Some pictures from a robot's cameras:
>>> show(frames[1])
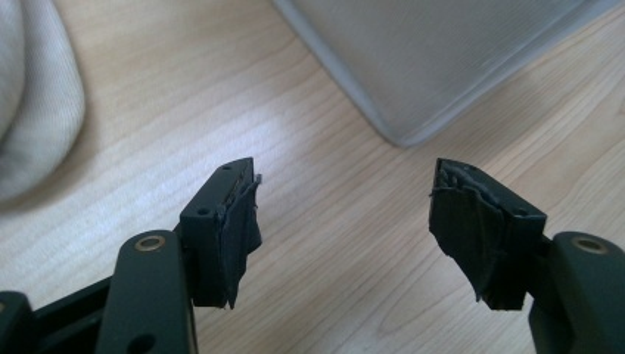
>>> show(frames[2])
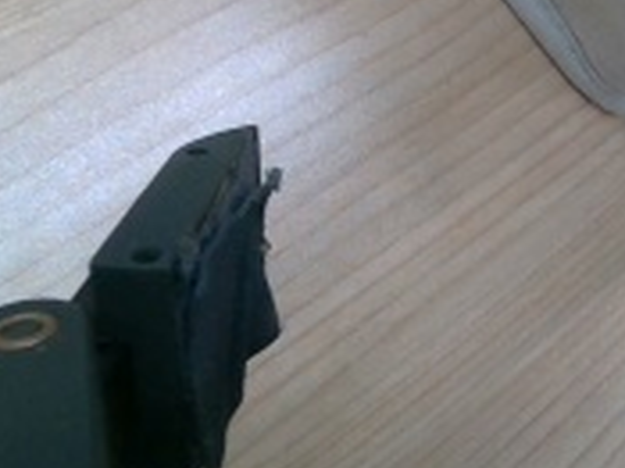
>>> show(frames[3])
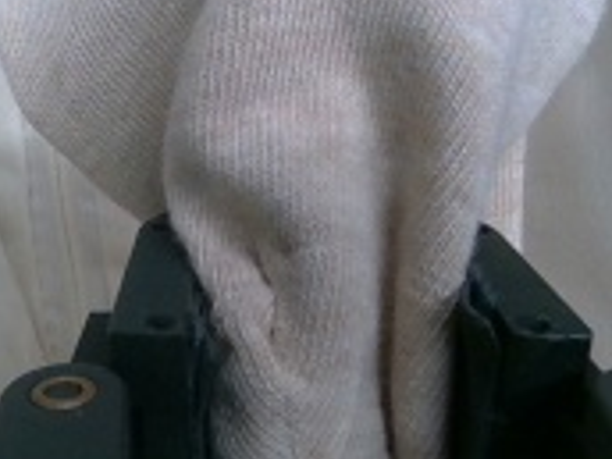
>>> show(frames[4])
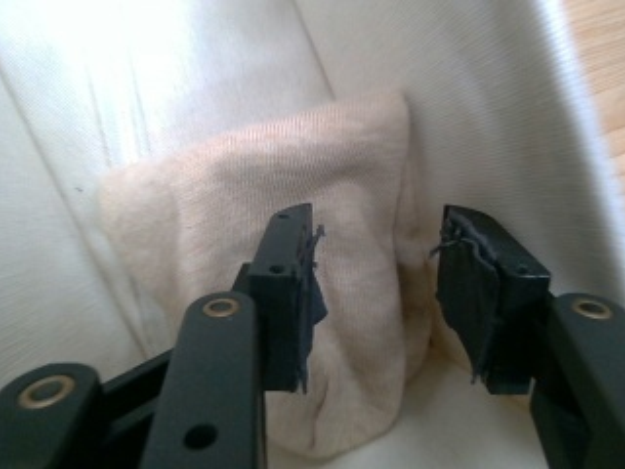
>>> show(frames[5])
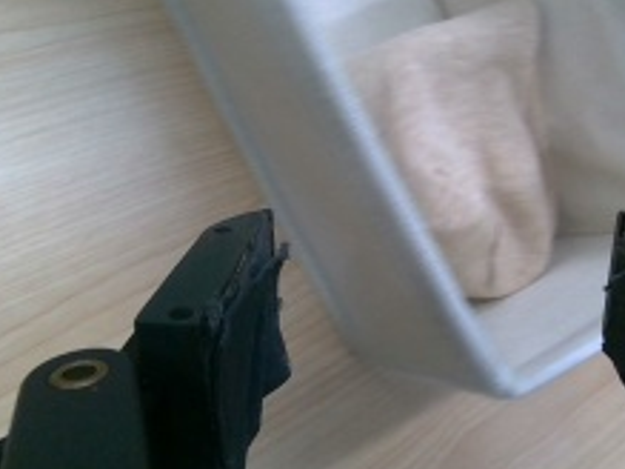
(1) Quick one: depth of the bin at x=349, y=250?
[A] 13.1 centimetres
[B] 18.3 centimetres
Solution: [B] 18.3 centimetres
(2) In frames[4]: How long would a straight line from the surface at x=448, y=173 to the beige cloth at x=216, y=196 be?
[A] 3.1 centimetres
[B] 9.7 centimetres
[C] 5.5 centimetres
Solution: [C] 5.5 centimetres
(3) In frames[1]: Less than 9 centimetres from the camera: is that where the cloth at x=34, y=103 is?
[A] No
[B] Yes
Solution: [A] No
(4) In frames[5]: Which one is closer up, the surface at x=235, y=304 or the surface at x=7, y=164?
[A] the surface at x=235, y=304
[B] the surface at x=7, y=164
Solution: [A] the surface at x=235, y=304
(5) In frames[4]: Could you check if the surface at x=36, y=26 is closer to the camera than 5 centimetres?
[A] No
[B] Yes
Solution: [A] No
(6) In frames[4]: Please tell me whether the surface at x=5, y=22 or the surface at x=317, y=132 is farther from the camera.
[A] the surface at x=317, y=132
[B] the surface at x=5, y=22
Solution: [B] the surface at x=5, y=22
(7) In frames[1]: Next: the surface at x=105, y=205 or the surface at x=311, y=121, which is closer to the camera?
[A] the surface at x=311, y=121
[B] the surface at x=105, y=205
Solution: [B] the surface at x=105, y=205
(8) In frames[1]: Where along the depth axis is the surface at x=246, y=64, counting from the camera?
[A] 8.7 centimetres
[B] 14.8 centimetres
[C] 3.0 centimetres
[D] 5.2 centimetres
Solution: [B] 14.8 centimetres
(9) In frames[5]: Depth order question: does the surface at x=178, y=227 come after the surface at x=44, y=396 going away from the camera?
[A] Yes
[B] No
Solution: [A] Yes
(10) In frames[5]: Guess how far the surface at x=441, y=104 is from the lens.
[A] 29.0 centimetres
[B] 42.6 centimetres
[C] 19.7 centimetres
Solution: [C] 19.7 centimetres
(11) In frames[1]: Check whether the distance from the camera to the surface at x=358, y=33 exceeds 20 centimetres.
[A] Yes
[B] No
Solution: [B] No
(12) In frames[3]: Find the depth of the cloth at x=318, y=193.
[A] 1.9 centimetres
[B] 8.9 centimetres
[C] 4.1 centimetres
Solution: [B] 8.9 centimetres
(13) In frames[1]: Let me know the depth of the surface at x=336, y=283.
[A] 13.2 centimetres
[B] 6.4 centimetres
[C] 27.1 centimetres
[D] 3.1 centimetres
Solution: [A] 13.2 centimetres
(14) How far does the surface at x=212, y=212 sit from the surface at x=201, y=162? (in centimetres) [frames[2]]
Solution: 1.2 centimetres
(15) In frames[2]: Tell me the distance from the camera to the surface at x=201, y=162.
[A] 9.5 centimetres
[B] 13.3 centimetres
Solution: [A] 9.5 centimetres
